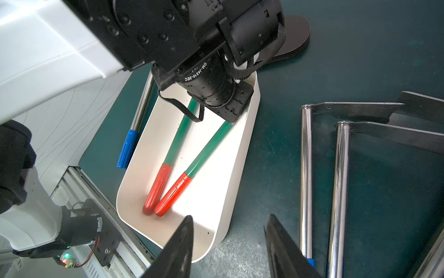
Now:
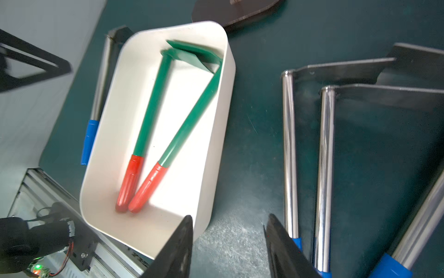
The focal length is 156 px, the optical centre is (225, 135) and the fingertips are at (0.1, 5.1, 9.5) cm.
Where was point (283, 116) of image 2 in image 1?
[301, 143]
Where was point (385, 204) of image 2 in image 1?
[399, 236]
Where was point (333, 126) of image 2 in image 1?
[347, 157]
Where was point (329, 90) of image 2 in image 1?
[344, 124]
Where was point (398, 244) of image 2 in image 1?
out of view
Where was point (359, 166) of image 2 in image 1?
[373, 196]
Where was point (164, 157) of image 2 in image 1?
[191, 168]
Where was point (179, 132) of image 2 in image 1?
[206, 147]
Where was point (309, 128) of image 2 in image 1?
[325, 156]
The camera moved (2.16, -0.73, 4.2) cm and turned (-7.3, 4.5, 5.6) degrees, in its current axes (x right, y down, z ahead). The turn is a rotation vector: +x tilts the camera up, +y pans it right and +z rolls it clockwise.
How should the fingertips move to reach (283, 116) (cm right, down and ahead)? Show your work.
Same point in image 1: (301, 143)
Lens distortion: small
Without the rotation = (301, 143) rotated by (7.3, -4.5, -5.6) degrees = (286, 117)
Parallax in x = 286 - 283 = 3 px, too small to triangulate
Depth ≈ 25.6 cm
Right of the camera = (x - centre x) × depth / focal length = (283 - 225) × 25.6 / 156 = 9.5 cm
Down from the camera = (y - centre y) × depth / focal length = (116 - 135) × 25.6 / 156 = -3.1 cm
Offset = (right, down, depth) - fingertips = (9.5, -3.1, 25.6) - (0.1, 5.1, 9.5) = (9.4, -8.2, 16.1) cm
If I closed now, would that point be between the fingertips? no
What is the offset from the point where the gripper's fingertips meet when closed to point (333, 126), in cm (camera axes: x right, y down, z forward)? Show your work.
Same point in image 1: (347, 157)
Lens distortion: small
Without the rotation = (347, 157) rotated by (7.3, -4.5, -5.6) degrees = (328, 126)
Parallax in x = 328 - 333 = -5 px, too small to triangulate
Depth ≈ 23.1 cm
Right of the camera ≈ 15.9 cm
Down from the camera ≈ -1.2 cm
Offset = (right, down, depth) - fingertips = (15.9, -1.2, 23.1) - (0.1, 5.1, 9.5) = (15.8, -6.3, 13.6) cm
If I closed now, would that point be between the fingertips? no
